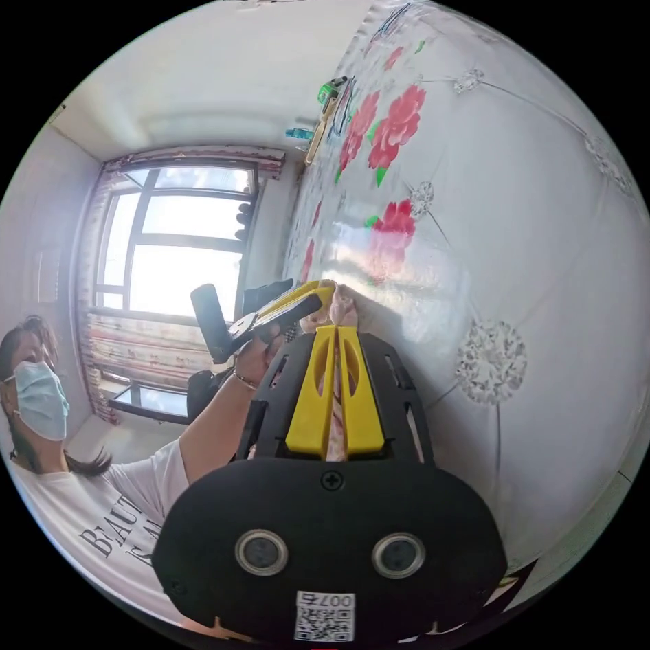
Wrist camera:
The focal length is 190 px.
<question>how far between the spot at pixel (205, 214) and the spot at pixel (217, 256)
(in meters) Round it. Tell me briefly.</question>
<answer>Straight line: 0.6 m.</answer>
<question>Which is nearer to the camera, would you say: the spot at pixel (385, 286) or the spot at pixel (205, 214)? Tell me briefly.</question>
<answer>The spot at pixel (385, 286), it seems.</answer>
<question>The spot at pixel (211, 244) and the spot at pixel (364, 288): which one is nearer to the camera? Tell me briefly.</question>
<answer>The spot at pixel (364, 288), by the look of it.</answer>
